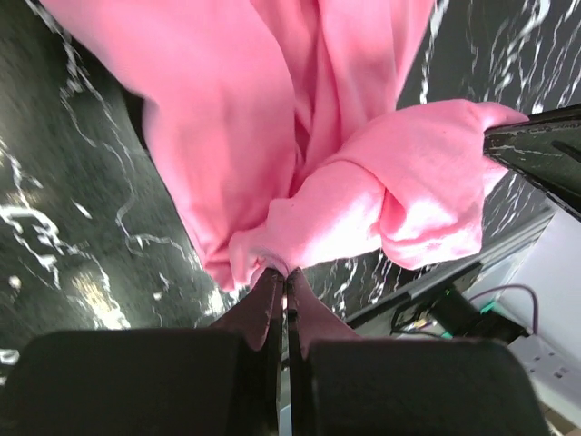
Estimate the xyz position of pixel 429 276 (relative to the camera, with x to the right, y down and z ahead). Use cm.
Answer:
(21.5, 8.6, 54.8)

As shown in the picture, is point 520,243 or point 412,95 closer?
point 412,95

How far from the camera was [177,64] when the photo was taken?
6.17 inches

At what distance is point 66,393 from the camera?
0.102 ft

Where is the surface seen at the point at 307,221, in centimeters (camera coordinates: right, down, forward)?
(0.6, 0.0, 14.6)

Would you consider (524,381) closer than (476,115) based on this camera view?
Yes

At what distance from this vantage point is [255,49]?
6.64 inches

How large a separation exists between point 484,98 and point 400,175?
0.246 m

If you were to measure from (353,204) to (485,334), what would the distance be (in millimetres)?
474

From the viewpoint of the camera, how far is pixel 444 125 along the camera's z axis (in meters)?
0.171

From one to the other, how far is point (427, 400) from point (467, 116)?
17.8 cm

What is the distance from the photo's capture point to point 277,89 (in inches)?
7.40

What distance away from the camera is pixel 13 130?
16.0 centimetres

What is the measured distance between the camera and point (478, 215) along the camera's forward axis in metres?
0.171

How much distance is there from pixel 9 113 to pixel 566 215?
837 mm

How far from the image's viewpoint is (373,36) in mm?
204

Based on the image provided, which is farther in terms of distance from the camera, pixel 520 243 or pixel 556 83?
pixel 520 243

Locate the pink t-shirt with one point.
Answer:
(300, 181)
